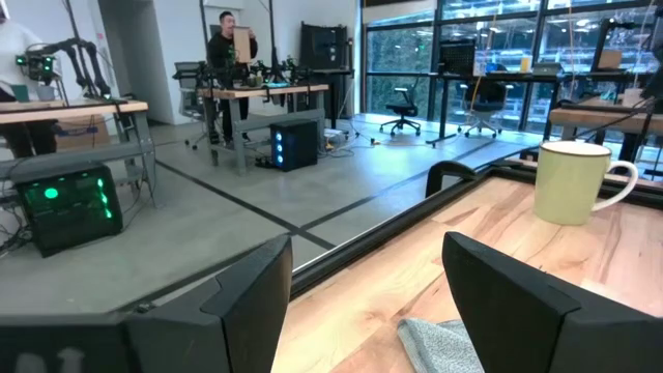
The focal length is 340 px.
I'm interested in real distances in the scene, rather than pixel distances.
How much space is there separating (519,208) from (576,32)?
4599mm

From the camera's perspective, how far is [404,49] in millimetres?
5171

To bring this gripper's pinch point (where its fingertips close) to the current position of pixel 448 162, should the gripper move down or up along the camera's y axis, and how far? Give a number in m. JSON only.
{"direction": "up", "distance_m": 0.078}

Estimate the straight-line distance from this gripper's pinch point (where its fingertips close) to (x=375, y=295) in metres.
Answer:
0.291

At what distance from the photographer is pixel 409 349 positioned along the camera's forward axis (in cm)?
29.3

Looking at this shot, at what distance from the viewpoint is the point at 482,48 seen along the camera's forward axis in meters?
4.539

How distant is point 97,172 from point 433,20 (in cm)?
461.4

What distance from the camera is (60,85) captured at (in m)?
2.267

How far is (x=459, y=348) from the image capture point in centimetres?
27.6

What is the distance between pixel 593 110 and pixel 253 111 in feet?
10.207

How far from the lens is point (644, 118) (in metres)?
1.527

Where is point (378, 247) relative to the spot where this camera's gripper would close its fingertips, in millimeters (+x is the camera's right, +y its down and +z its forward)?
(52, 62, 369)

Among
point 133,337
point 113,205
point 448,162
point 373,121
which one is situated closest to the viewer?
point 133,337

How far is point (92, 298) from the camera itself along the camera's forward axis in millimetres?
1717

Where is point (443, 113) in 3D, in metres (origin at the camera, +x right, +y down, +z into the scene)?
(1.501, -1.055, 4.616)

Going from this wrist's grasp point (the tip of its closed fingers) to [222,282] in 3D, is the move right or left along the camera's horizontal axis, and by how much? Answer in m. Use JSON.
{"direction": "left", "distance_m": 0.034}

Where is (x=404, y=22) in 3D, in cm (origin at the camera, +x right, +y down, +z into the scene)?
(105.8, -255.1, 507.6)

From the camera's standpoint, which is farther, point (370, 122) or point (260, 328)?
point (370, 122)

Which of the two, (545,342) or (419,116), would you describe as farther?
(419,116)

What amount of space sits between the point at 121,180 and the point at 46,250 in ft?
2.804

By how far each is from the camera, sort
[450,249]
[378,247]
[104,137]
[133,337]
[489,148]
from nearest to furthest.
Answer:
1. [133,337]
2. [450,249]
3. [378,247]
4. [104,137]
5. [489,148]

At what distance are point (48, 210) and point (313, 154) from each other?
7.766 ft

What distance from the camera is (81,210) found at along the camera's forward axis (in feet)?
7.351

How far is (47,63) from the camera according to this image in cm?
216.6

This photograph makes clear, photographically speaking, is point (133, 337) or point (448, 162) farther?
point (448, 162)

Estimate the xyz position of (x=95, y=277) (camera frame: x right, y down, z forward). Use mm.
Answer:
(-1363, 497, 1892)

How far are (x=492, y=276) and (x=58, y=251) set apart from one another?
2.810 meters
